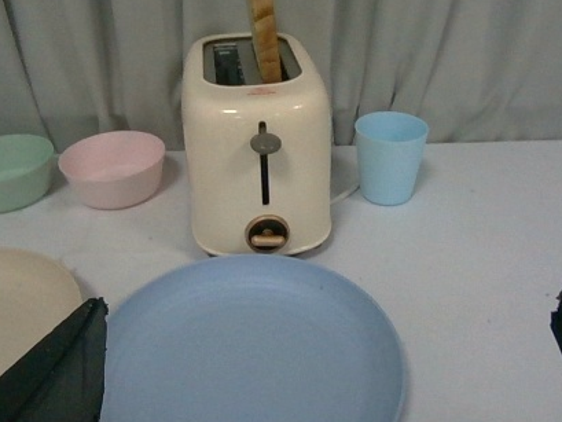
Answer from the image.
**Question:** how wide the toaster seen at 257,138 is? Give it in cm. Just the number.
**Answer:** 12.6

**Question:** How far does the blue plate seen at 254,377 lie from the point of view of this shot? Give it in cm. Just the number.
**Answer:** 39.9

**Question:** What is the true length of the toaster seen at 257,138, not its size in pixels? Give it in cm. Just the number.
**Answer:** 18.0

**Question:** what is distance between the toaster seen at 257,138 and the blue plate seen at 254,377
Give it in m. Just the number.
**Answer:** 0.180

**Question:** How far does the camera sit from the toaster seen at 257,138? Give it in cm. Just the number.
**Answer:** 43.0

